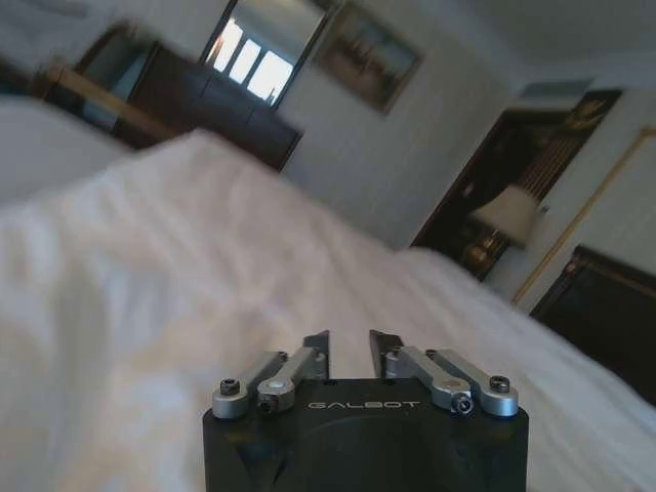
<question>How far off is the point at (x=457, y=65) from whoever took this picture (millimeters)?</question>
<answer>3600 mm from the camera.</answer>
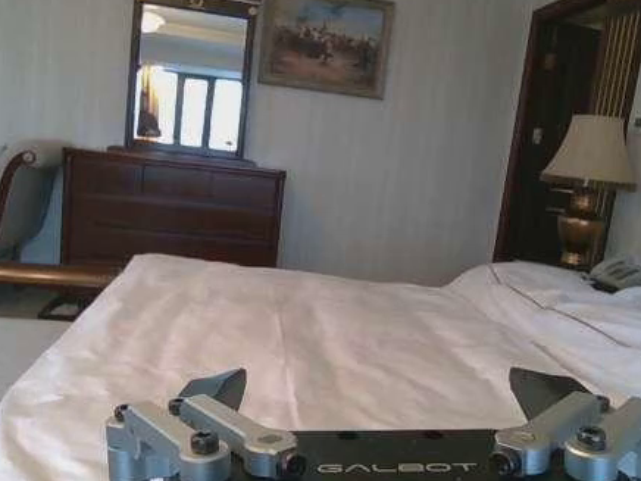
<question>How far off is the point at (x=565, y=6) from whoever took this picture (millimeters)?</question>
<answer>3408 mm from the camera.</answer>
